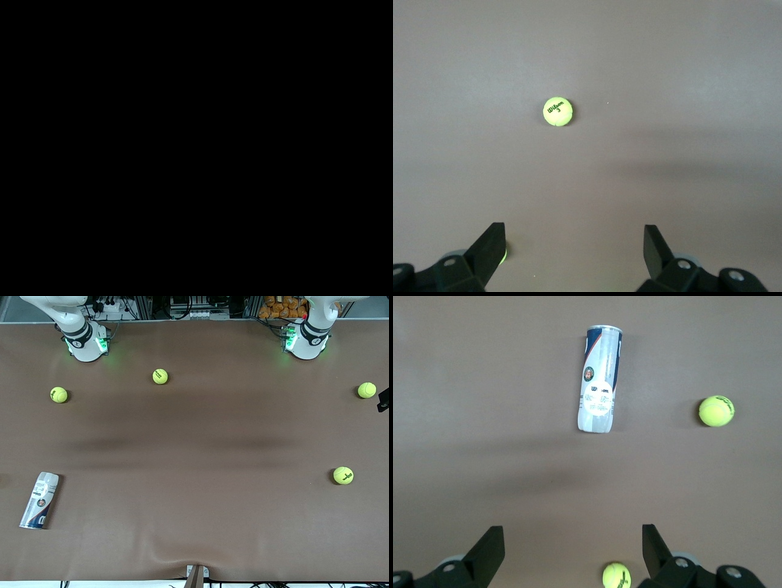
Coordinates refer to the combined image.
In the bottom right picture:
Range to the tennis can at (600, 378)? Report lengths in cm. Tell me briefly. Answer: The distance from the camera to the tennis can at (600, 378) is 47.1 cm.
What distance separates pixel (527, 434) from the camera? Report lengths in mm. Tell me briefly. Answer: Pixel (527, 434) sits 554 mm from the camera.
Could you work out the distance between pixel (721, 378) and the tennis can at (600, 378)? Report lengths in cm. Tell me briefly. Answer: Measured point to point, pixel (721, 378) and the tennis can at (600, 378) are 28.2 cm apart.
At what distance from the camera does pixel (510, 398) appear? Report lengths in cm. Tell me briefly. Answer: Pixel (510, 398) appears at a camera distance of 54.4 cm.
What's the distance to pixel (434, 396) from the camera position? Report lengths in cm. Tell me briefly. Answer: Pixel (434, 396) appears at a camera distance of 54.7 cm.
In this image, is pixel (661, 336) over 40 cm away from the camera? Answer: yes
